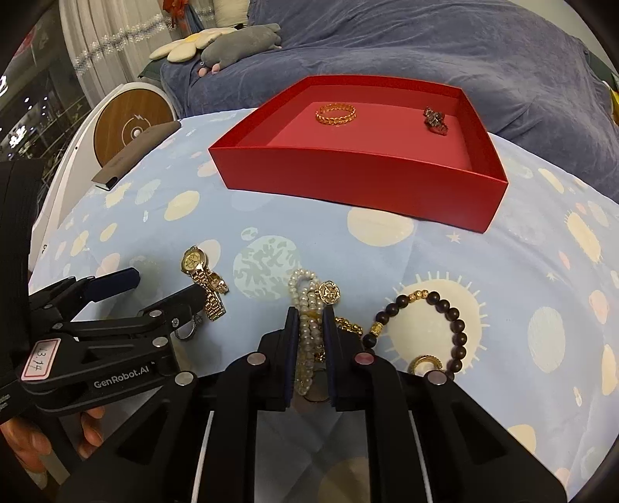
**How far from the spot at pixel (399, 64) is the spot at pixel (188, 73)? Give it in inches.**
38.3

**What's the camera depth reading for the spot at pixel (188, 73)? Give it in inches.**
32.3

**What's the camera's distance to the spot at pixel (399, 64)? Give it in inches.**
20.4

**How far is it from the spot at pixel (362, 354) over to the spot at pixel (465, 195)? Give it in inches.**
4.9

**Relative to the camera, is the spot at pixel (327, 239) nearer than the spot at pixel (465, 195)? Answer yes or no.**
no

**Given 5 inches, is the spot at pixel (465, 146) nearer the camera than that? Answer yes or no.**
no

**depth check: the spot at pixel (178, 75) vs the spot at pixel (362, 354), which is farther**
spot at pixel (178, 75)

